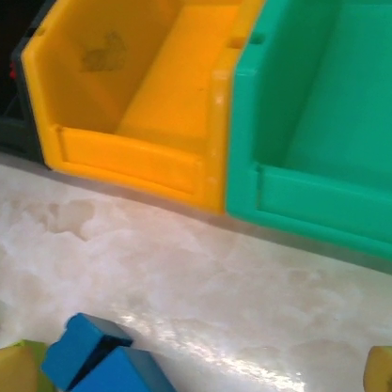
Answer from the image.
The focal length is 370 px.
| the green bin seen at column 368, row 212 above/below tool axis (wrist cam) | Up 14 mm. |
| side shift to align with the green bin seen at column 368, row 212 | Right 67 mm. |
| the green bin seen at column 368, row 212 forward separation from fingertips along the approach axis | 64 mm. |
